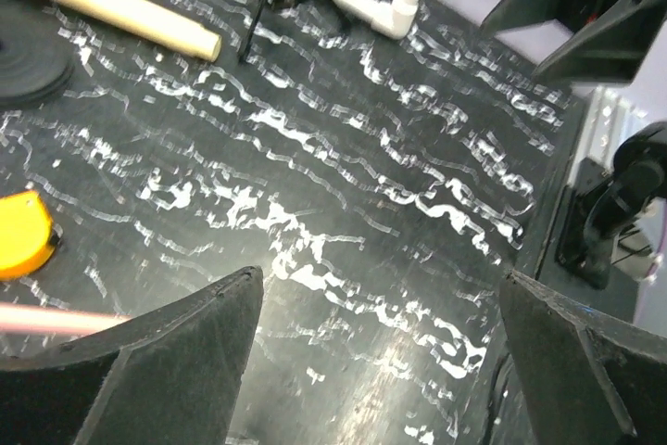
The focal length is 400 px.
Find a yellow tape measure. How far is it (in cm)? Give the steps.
Position in the image: (31, 232)
Edge pixels: (30, 191), (30, 273)
Size in pixels = 273 - 191 = 82 px
Real size ≈ 6.2 cm
Depth = focal length * real size / size in pixels = 400 * 6.2 / 82 = 30.2 cm
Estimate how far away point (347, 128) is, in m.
0.460
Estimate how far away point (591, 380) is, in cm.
8.3
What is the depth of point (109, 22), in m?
0.410
